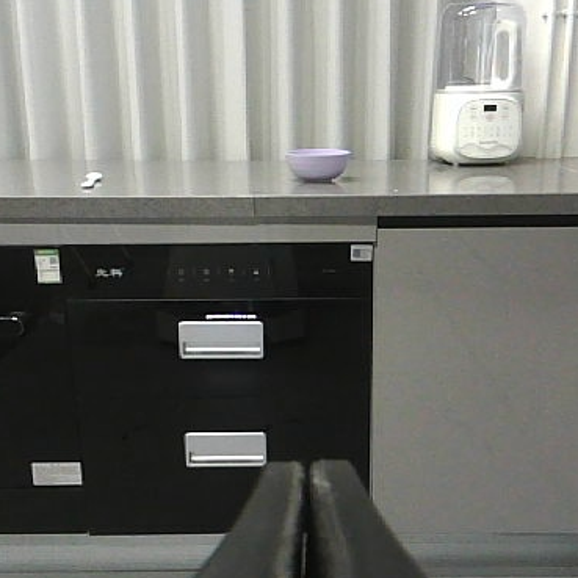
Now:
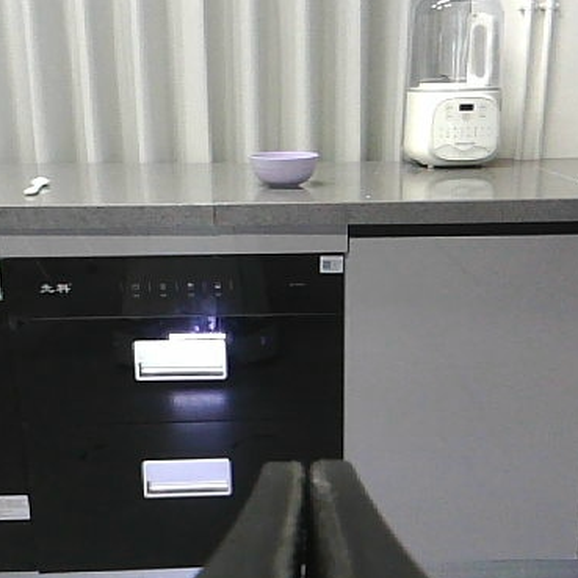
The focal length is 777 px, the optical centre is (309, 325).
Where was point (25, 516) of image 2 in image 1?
[78, 481]
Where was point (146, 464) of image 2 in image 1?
[188, 436]
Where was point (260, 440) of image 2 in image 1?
[294, 416]
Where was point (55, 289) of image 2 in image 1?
[109, 273]
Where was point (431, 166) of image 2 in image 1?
[456, 164]
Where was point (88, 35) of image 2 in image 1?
[136, 41]
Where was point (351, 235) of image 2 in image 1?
[380, 226]
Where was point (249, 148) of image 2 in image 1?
[285, 146]
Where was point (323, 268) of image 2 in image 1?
[353, 256]
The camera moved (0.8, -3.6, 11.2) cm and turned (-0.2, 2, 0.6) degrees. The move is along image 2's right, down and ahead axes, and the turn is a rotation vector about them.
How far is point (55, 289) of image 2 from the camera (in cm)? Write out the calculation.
Same point in image 1: (109, 273)
Lens distortion: small
Without the rotation = (109, 273) rotated by (0.2, -2, -0.6) degrees = (79, 272)
Parallax in x = 79 − 55 = 24 px
Pixels from centre = 79 − 309 = -230 px
Depth = (focal length × move right − pixels from centre × move ahead) / parallax = (777 × 0.8 − (-230) × 11.2) / 24 = (621.6 − (-2576)) / 24 = 3197.6 / 24 = 133.2 cm
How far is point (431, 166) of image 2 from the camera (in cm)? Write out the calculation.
Same point in image 1: (456, 164)
Lens distortion: small
Without the rotation = (456, 164) rotated by (0.2, -2, -0.6) degrees = (426, 161)
Parallax in x = 426 − 431 = -5 px, too small to triangulate
Depth ≈ 171.0 cm
